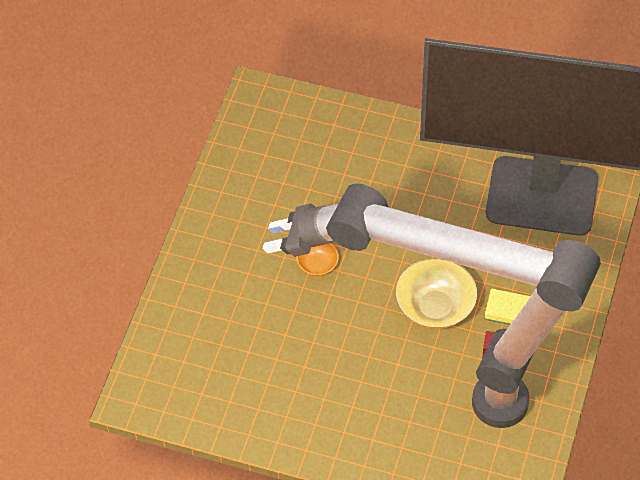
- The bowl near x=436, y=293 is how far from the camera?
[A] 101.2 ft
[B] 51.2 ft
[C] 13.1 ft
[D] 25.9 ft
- [C]
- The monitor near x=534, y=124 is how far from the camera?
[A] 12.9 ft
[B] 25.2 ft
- [A]
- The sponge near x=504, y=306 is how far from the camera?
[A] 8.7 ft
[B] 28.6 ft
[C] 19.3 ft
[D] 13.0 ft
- [D]
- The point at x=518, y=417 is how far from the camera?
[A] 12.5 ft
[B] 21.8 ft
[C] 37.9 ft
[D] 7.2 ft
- [A]
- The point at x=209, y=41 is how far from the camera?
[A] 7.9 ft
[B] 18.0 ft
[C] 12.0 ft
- [B]
